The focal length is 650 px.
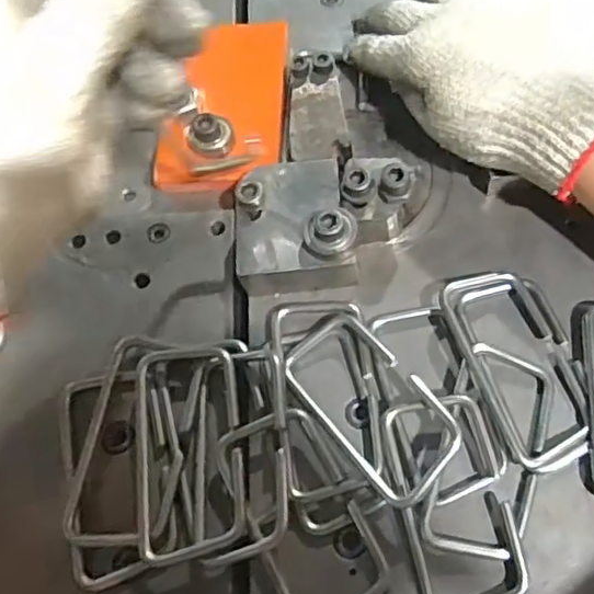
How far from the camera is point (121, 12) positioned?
0.25 metres

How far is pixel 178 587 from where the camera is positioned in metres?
0.33

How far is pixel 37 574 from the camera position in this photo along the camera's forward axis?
1.124ft

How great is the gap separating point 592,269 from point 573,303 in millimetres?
26

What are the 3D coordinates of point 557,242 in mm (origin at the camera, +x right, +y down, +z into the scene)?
(154, -32, 363)

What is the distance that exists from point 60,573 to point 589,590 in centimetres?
25.5

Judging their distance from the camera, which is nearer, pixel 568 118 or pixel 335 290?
pixel 568 118

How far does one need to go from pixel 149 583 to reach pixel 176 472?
52 mm

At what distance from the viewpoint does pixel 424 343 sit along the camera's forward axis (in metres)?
0.36

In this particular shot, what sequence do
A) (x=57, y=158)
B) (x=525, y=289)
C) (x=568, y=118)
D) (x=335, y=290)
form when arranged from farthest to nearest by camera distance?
(x=335, y=290) → (x=525, y=289) → (x=568, y=118) → (x=57, y=158)

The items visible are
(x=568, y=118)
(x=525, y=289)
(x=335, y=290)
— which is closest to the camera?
(x=568, y=118)

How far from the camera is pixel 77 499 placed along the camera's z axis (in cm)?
35.1

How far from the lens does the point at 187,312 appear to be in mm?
391

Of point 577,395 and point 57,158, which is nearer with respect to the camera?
point 57,158

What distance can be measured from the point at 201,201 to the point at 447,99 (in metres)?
0.16

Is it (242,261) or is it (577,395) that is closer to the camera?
(577,395)

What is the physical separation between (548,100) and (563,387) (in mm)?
153

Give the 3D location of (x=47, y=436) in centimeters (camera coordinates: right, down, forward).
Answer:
(-12.3, 7.2, 36.5)

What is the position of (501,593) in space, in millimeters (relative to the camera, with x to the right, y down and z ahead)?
(100, 144, 304)

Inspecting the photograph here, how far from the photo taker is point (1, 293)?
0.944 ft

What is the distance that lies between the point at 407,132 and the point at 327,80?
0.06m

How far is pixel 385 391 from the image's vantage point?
1.143 feet

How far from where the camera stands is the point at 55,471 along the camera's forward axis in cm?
35.9
